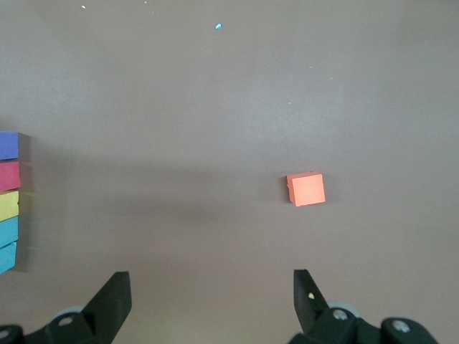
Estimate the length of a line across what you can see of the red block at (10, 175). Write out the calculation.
Actual span: about 6.1 cm
Edge pixels: (10, 162), (10, 189)
Span in pixels = 189 - 162 = 27 px
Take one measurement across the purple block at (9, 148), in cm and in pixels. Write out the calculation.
Actual span: about 5.8 cm
Edge pixels: (9, 132), (9, 158)
Span in pixels = 158 - 132 = 26 px
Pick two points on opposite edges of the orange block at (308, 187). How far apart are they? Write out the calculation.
Actual span: about 6.9 cm
Edge pixels: (289, 191), (323, 185)
Span in pixels = sqrt((323 - 289)^2 + (191 - 185)^2) = 35 px
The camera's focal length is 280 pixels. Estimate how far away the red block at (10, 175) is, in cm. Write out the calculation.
Depth = focal length * actual span / span in pixels = 280 * 6.1 / 27 = 63.3 cm
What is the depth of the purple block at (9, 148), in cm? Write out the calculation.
Depth = focal length * actual span / span in pixels = 280 * 5.8 / 26 = 62.5 cm
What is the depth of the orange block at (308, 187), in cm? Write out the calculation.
Depth = focal length * actual span / span in pixels = 280 * 6.9 / 35 = 55.2 cm
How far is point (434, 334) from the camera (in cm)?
66.0
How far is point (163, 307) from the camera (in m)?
0.668
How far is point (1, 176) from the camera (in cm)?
58.2
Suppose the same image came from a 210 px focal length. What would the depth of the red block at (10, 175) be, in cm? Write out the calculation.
Depth = focal length * actual span / span in pixels = 210 * 6.1 / 27 = 47.4 cm
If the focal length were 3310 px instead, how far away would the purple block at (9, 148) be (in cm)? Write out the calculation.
Depth = focal length * actual span / span in pixels = 3310 * 5.8 / 26 = 738.4 cm
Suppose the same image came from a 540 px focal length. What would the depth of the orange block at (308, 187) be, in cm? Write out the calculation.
Depth = focal length * actual span / span in pixels = 540 * 6.9 / 35 = 106.5 cm
